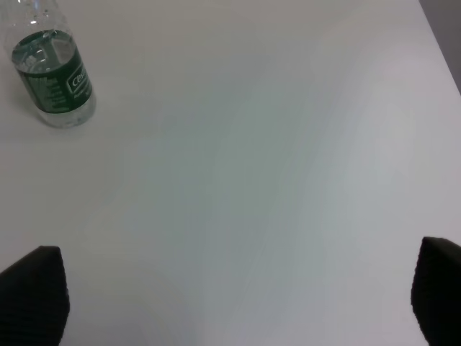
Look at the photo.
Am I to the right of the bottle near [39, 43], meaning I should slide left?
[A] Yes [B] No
[A]
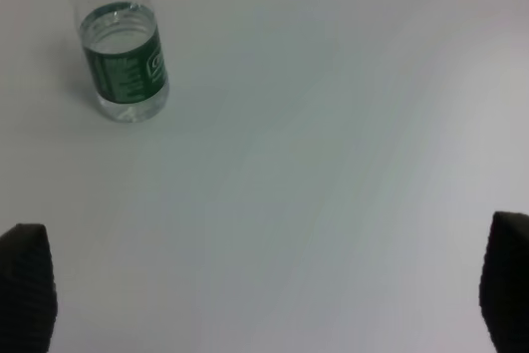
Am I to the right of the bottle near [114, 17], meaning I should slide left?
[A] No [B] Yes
[B]
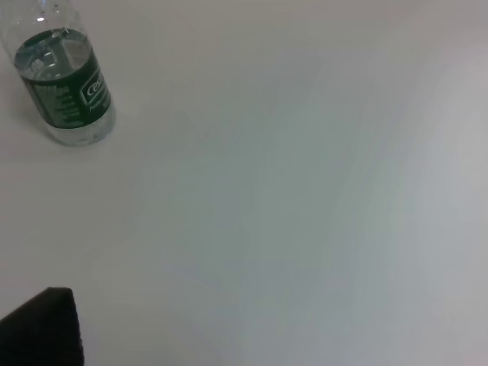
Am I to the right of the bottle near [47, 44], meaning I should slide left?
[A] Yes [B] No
[A]
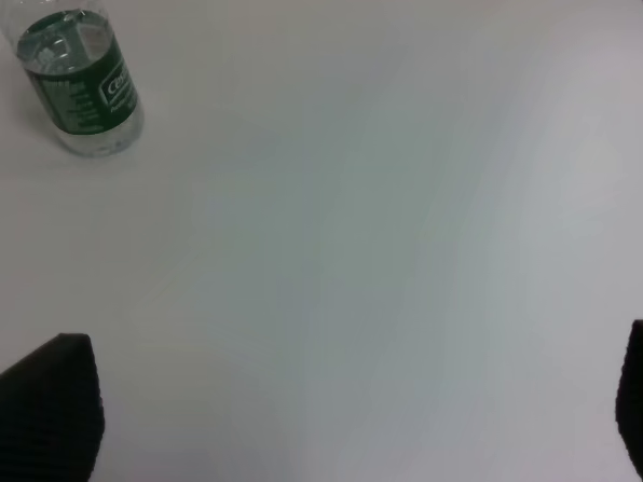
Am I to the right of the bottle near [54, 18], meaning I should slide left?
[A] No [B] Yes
[B]
